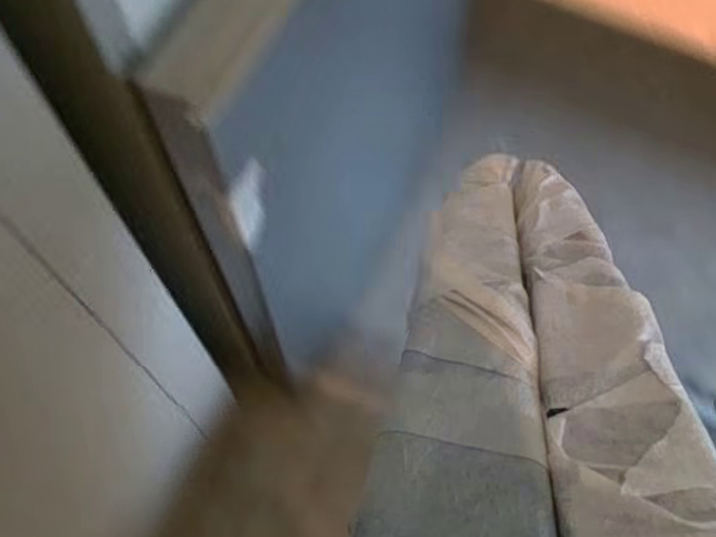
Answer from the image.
Along the camera's viewing axis, pixel x=715, y=213 is 52.7 inches out.
Pixel x=692, y=132 is at a depth of 55.1 inches.
The nearer to the camera, of pixel x=715, y=240 and pixel x=225, y=228, is pixel x=225, y=228.
From the viewpoint of this photo, pixel x=22, y=446 is 24.3 inches away.
For pixel x=84, y=514 versus pixel x=319, y=67, closer to the camera is pixel x=319, y=67.
